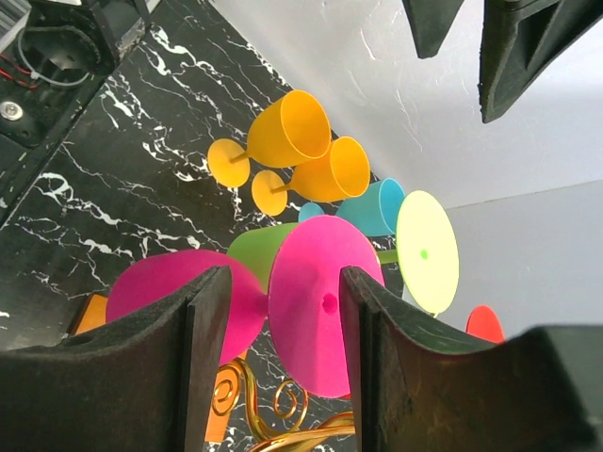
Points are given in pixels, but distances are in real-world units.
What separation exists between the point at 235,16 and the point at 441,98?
38.0 centimetres

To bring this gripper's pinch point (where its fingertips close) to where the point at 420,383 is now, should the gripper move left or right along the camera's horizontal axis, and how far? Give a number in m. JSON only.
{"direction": "right", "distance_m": 0.027}

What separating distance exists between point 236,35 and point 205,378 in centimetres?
60.8

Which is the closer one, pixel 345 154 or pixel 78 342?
pixel 78 342

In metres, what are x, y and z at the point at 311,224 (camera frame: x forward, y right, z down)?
(0.149, 0.004, -0.002)

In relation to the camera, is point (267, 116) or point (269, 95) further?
point (269, 95)

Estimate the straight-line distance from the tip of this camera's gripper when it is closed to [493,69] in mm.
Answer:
148

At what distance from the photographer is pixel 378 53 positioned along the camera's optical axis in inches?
24.29

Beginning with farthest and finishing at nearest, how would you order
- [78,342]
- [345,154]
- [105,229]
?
[345,154], [105,229], [78,342]

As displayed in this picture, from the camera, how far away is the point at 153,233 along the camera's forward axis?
0.452 m

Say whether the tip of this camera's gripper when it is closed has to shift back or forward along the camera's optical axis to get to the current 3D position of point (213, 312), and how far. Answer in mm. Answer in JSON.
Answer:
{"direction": "back", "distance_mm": 28}

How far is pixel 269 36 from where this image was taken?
0.636 metres

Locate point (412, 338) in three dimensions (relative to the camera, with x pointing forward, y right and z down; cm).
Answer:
(7.1, 2.1, 2.1)

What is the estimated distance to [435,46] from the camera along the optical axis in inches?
10.94

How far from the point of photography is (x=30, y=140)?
0.371 m

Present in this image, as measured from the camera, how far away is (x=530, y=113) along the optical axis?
2.078ft

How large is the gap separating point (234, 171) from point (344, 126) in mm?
329

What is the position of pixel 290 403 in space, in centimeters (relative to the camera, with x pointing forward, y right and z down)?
(56.7, -1.8, 26.7)

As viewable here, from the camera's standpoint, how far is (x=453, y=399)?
0.053m

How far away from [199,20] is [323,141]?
0.935 ft

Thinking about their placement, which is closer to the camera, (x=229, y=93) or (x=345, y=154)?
(x=345, y=154)

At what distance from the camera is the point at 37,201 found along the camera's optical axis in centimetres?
37.1

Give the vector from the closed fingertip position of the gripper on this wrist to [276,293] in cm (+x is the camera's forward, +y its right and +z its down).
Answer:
(-1.8, -0.1, 0.6)

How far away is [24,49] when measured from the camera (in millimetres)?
357

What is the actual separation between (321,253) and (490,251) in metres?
0.761

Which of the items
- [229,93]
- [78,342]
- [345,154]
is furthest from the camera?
[229,93]

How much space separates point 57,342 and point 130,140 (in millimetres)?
238
